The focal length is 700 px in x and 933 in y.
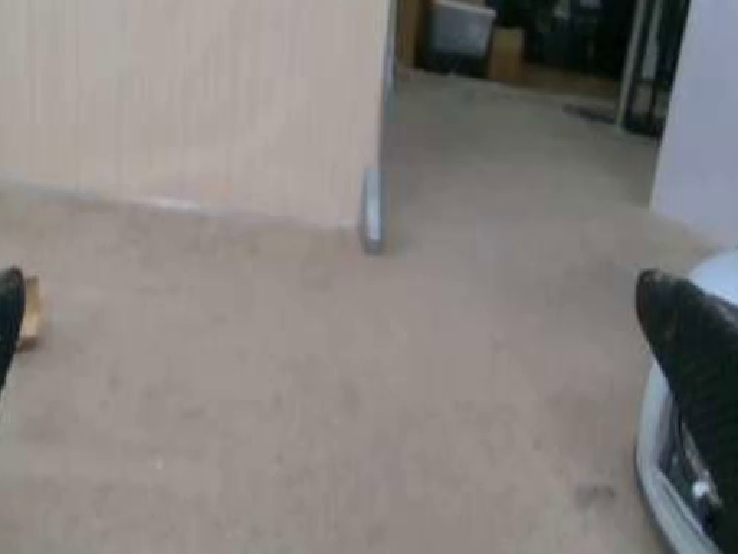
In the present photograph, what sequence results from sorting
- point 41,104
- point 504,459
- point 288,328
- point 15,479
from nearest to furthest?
point 15,479 < point 504,459 < point 288,328 < point 41,104

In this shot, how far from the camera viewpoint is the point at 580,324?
1.342m

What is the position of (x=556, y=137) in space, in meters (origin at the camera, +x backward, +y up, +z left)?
(-3.022, 0.435, -0.751)

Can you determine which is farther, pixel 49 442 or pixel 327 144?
pixel 327 144

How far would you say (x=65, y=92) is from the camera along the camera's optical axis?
57.51 inches

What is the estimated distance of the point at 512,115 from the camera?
334.7cm

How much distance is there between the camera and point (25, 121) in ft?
4.809

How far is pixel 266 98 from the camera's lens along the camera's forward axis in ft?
4.985

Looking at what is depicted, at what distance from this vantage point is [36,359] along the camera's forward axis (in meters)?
0.887

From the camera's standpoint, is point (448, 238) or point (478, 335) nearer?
point (478, 335)

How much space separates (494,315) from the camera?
1308 millimetres

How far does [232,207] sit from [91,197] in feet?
1.024

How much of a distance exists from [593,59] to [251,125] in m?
4.211

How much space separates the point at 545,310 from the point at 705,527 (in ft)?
2.091

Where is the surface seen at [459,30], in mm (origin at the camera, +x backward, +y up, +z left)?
(-3944, 1017, -476)

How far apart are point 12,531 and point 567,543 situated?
566 millimetres

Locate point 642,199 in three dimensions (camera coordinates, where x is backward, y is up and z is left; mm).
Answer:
(-2309, 183, -831)

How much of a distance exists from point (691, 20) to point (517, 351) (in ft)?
3.904

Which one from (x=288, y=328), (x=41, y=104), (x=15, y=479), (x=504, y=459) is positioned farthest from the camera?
(x=41, y=104)

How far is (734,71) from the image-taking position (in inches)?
74.00

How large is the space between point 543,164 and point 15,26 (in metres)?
1.770

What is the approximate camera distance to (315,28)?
1.489 meters

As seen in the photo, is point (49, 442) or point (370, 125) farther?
point (370, 125)
